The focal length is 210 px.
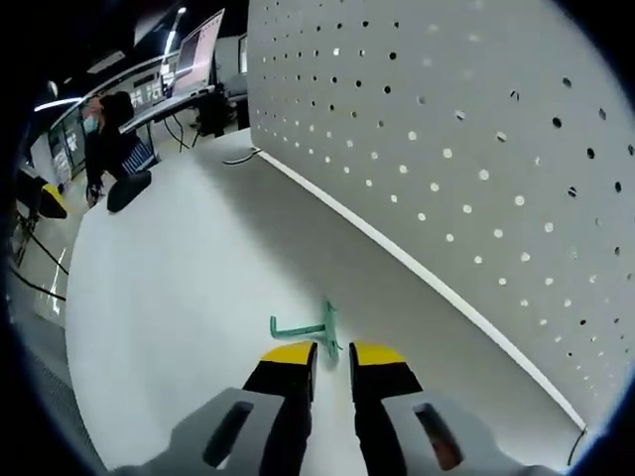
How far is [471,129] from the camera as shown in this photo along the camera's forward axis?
0.083 m

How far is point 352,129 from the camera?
148 mm

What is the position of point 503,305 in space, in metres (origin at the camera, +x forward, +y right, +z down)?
(0.110, 0.127, 0.046)

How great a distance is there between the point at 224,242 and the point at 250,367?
4.51 inches

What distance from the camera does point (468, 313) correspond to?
0.138 metres

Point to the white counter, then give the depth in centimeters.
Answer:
(189, 297), 13.5 centimeters

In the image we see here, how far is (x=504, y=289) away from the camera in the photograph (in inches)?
4.15

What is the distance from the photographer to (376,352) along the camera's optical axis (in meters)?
0.087

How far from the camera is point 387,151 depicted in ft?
0.445

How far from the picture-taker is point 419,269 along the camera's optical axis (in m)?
0.166

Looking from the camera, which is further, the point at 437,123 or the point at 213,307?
the point at 213,307

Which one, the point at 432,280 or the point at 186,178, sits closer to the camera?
the point at 432,280

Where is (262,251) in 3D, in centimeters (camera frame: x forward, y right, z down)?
(17.3, -5.8, 0.7)

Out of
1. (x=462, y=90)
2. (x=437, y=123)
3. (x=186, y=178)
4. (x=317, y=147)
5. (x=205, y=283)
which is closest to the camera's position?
(x=462, y=90)

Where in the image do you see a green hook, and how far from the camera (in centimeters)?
(315, 329), 13.0 centimeters

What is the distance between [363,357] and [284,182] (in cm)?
21.7

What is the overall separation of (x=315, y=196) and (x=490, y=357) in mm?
237

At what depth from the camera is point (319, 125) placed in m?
0.171

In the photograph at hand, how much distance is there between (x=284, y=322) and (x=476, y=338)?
0.497 ft
